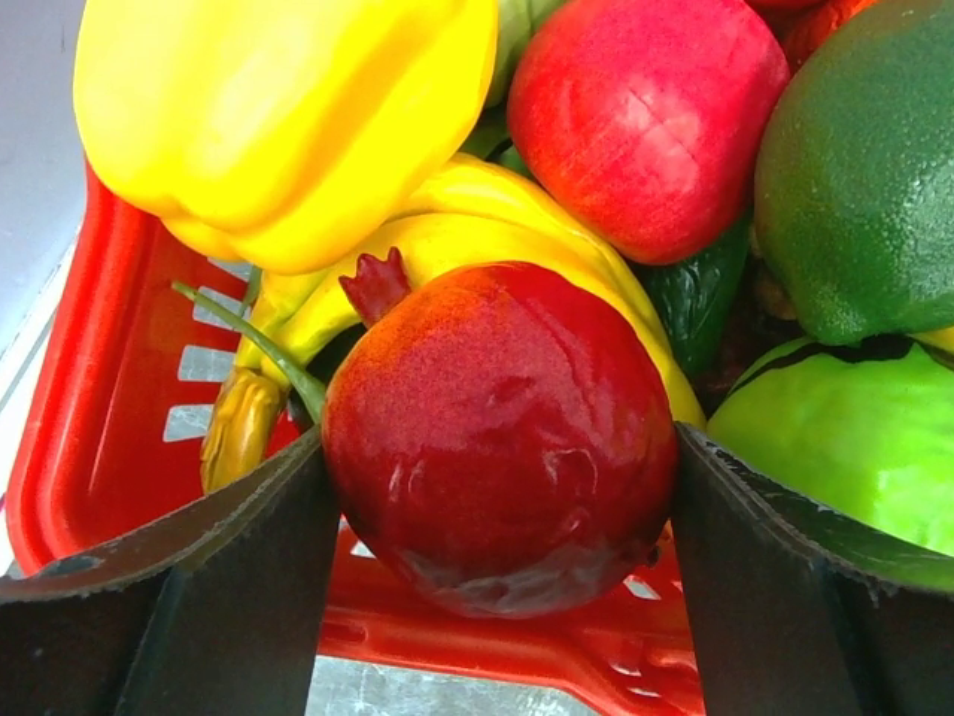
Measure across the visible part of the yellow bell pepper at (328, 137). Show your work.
Actual size ~ 7.5 cm
Opposite edges: (81, 137), (465, 137)
Size in the image = 465 - 81 = 384 px
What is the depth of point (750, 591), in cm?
7.3
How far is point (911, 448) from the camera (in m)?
0.13
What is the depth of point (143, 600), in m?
0.06
